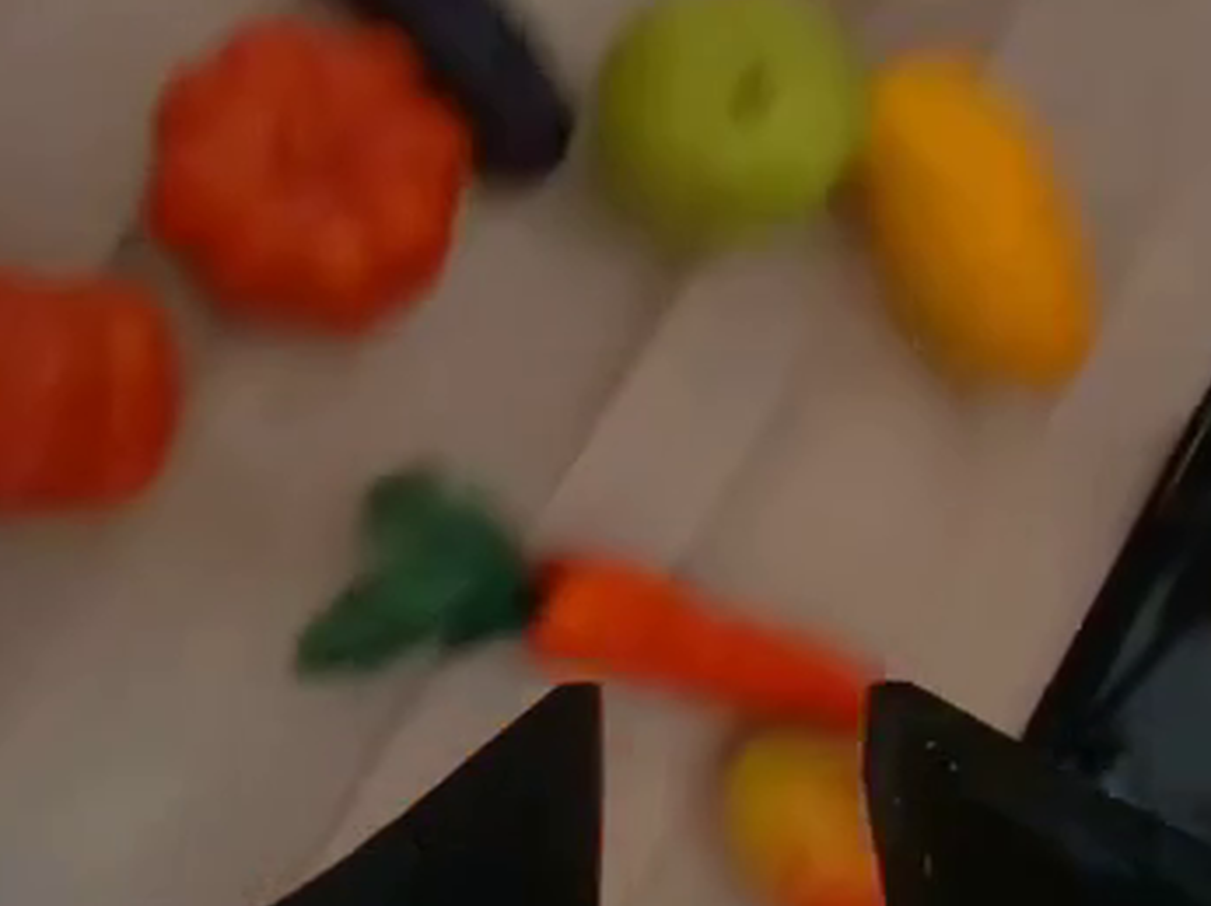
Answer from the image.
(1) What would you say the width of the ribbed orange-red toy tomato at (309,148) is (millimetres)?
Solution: Approximately 72 millimetres.
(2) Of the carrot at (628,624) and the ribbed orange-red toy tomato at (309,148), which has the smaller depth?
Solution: That would be the ribbed orange-red toy tomato.
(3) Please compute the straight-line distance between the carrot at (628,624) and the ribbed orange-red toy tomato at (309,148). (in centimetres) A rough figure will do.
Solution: Looks like 15 centimetres.
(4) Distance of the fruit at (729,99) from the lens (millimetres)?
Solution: Maybe 300 millimetres.
